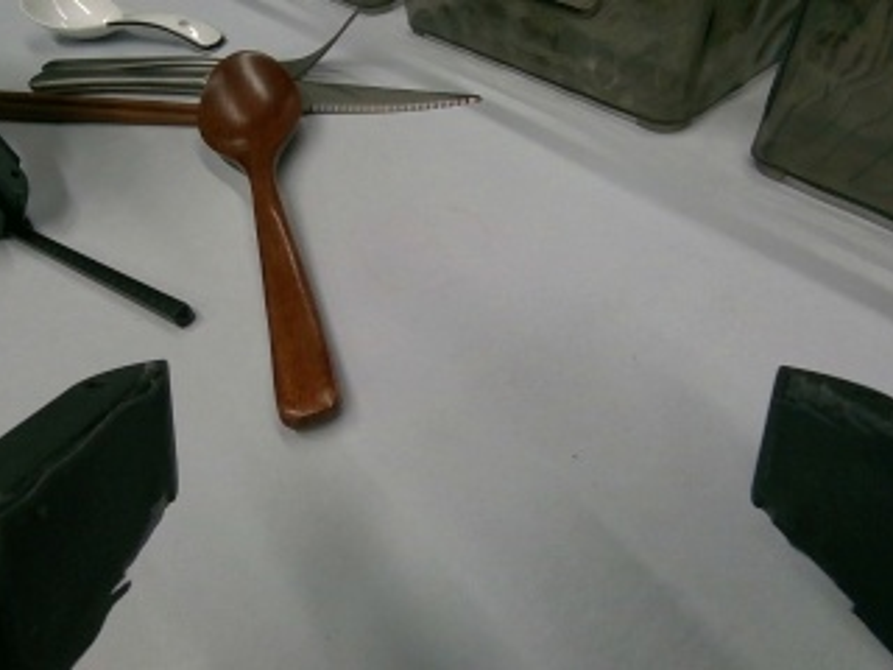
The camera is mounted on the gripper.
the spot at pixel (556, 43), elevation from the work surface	1.8 cm
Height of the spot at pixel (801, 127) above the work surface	1.7 cm
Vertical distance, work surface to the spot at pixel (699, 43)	2.9 cm
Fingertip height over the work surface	3.5 cm
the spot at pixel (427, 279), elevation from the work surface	0.0 cm
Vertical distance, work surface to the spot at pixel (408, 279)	0.0 cm
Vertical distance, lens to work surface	12.6 cm
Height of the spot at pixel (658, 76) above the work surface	1.8 cm
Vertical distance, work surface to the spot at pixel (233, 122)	1.8 cm
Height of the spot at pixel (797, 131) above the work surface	1.6 cm
